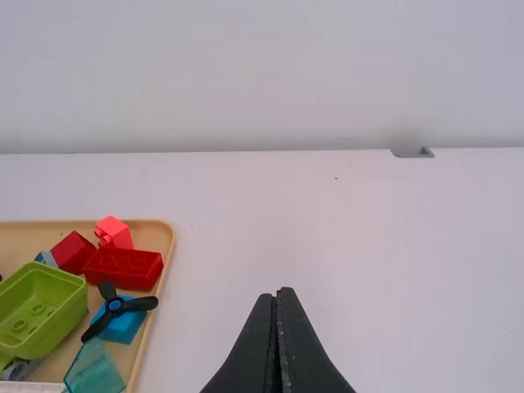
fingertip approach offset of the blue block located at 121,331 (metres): 0.123
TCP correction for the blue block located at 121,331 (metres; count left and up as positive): [+0.123, -0.151]
